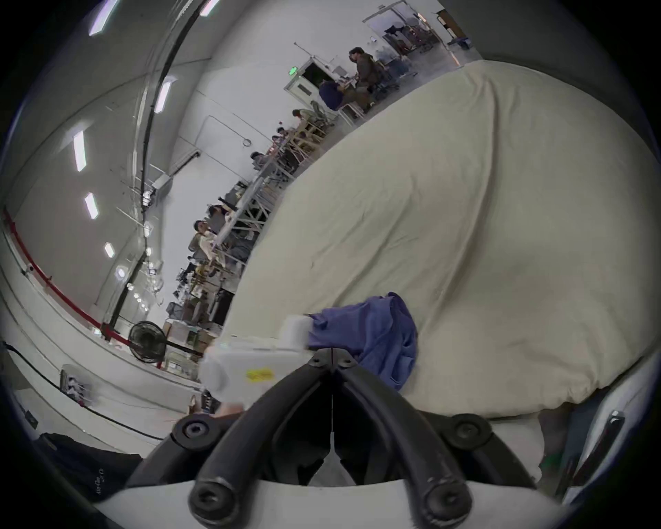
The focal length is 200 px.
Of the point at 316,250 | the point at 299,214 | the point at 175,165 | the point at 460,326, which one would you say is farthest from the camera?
the point at 175,165

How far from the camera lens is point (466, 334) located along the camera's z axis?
0.740 ft

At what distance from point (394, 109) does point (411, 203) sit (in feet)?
2.879

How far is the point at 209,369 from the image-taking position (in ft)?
0.503

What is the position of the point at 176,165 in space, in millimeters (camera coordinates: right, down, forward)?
(-6827, -4400, 6158)

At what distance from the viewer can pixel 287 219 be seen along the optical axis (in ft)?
3.626

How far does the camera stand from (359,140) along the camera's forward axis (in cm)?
94.7

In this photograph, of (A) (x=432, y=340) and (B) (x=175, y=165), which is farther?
(B) (x=175, y=165)

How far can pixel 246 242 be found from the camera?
2.486m

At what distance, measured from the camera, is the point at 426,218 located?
37.7cm

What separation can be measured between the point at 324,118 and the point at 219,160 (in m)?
5.385

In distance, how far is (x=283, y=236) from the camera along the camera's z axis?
995 mm

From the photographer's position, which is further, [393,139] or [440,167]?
[393,139]

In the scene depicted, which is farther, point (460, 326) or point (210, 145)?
point (210, 145)

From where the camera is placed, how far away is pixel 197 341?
8.252ft

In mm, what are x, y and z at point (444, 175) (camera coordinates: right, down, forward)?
(271, -213, 385)

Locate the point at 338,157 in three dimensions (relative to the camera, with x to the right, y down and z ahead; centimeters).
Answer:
(4.5, -62.4, 103.5)

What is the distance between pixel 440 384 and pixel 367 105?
14.927 ft

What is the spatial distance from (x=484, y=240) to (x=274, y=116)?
781.1cm

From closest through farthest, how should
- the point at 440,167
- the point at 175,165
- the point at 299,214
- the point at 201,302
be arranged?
the point at 440,167 → the point at 299,214 → the point at 201,302 → the point at 175,165

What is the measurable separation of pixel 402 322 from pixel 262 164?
5140mm

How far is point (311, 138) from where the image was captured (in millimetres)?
4407

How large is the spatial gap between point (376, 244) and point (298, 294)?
0.296 metres
